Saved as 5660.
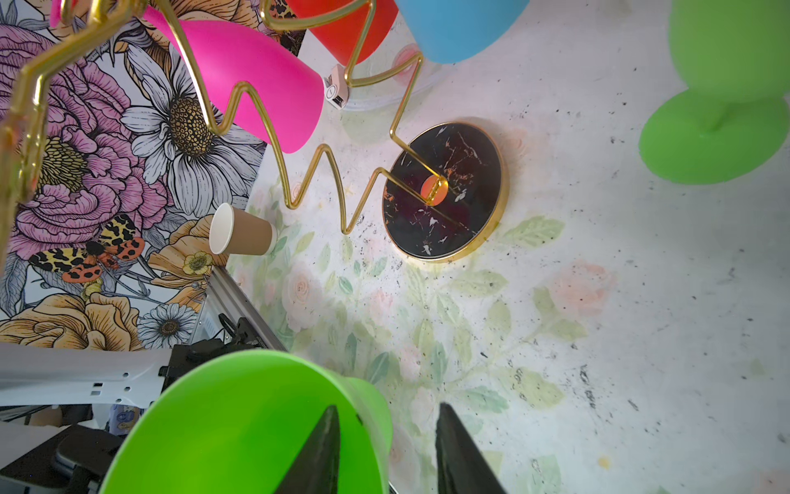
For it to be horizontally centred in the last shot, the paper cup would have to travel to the right.
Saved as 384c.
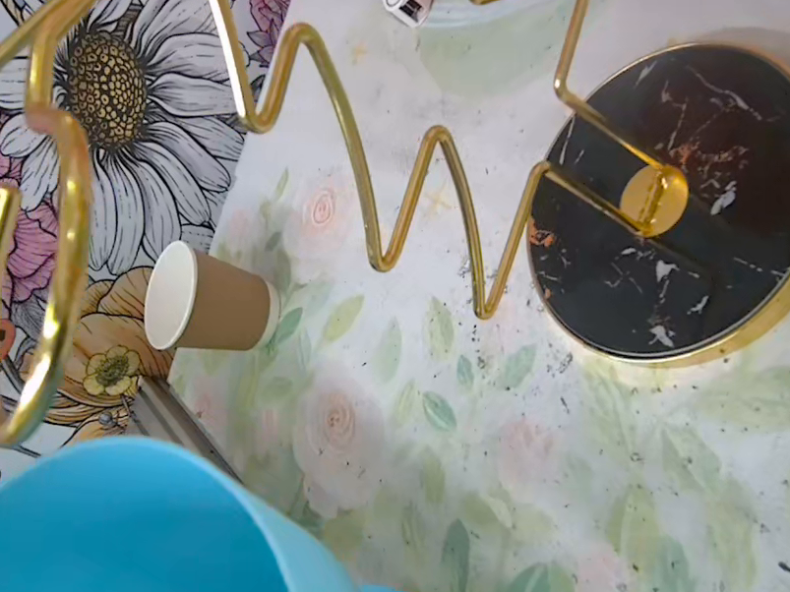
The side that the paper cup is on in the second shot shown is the left.
